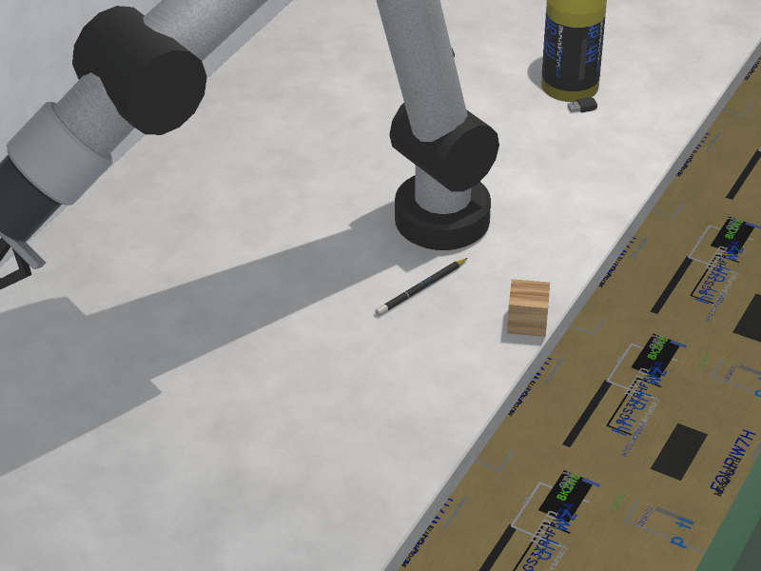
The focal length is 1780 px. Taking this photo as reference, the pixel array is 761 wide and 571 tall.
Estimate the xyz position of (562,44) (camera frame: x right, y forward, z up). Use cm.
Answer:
(20.5, 201.0, 27.2)

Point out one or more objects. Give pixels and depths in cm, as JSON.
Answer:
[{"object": "block", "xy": [528, 307], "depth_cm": 173.9}, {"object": "plug", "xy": [583, 105], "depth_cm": 203.8}]

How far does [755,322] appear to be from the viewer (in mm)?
3012

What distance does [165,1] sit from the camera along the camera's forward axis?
146.1 centimetres

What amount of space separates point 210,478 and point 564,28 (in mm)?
695

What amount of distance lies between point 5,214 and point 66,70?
722 mm

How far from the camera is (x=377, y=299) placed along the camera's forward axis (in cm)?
180.5

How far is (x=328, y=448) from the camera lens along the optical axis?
1650 millimetres

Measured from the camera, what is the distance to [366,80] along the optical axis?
2093mm

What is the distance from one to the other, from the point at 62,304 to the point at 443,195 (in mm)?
403

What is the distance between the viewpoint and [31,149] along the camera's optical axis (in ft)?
4.727

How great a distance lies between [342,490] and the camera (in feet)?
5.285

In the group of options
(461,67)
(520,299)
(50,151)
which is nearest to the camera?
(50,151)

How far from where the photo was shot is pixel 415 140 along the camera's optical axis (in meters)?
1.801

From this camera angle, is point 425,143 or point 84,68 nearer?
point 84,68

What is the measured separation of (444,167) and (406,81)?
0.103 metres

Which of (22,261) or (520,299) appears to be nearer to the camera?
(22,261)

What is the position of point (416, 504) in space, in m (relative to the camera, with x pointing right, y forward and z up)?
(0.032, 1.598, -0.196)
